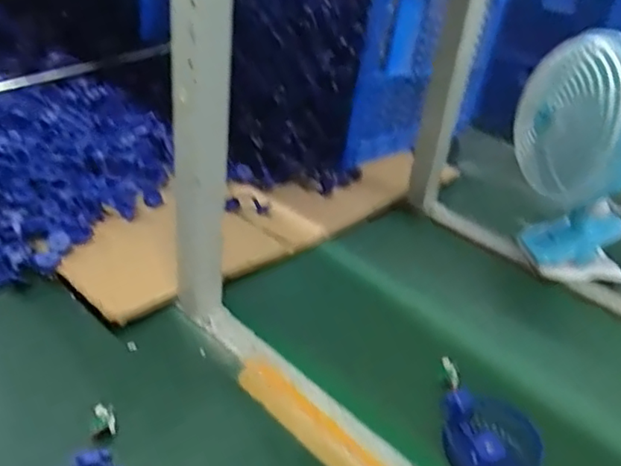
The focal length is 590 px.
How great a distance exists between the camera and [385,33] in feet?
3.032

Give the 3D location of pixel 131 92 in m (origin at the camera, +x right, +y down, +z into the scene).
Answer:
(-0.328, -0.258, 1.082)

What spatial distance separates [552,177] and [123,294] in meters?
0.525

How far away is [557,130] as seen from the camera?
0.713 m

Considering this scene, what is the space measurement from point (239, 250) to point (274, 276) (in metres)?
0.059

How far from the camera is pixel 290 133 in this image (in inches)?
36.98

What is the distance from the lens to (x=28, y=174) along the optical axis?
0.821 m

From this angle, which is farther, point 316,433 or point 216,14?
point 316,433

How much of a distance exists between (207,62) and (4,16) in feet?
3.054

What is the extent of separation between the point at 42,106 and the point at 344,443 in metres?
0.747

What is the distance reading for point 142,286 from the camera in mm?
681

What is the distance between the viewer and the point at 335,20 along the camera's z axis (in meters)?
1.074

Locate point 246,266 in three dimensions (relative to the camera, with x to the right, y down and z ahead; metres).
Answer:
(-0.084, 0.044, 0.768)

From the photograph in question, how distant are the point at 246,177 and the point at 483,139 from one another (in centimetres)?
49.2

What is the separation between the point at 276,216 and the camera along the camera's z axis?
2.875 feet

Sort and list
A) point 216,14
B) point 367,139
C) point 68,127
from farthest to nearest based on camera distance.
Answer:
point 367,139 → point 68,127 → point 216,14

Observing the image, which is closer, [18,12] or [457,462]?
[457,462]

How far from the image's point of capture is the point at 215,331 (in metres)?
0.670

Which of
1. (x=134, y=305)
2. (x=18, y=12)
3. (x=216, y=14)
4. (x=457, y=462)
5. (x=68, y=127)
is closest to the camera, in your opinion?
(x=216, y=14)

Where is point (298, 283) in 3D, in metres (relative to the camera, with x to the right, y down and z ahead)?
(-0.016, 0.066, 0.768)

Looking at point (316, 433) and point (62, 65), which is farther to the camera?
point (62, 65)

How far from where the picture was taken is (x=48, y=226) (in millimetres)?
752

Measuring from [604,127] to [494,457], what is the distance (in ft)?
1.237
